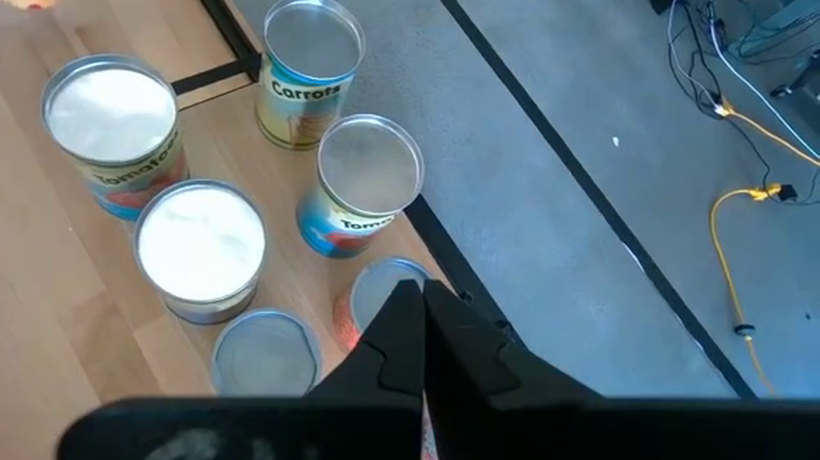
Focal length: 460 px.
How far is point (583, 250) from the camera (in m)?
1.664
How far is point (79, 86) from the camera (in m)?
0.250
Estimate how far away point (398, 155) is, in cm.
29.2
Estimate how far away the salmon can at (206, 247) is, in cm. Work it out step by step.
Real size ≈ 6.4 cm
Edge pixels: (154, 286), (257, 211)
Size in the image = √((257 - 154)² + (286 - 211)²) = 127 px
Distance = focal length × real size / size in the image = 460 × 6.4 / 127 = 23.2 cm
